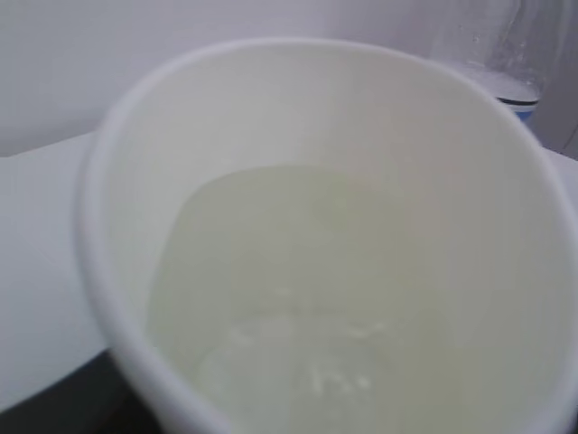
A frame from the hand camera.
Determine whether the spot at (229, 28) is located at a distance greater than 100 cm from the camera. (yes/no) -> no
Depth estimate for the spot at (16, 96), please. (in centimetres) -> About 31.4 cm.
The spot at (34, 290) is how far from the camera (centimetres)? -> Around 22.9 cm.
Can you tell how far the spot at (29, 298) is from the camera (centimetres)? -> It's 22.4 cm away.
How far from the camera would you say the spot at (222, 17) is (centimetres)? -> It's about 43.9 cm away.
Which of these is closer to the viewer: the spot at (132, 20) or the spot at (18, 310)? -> The spot at (18, 310) is closer.
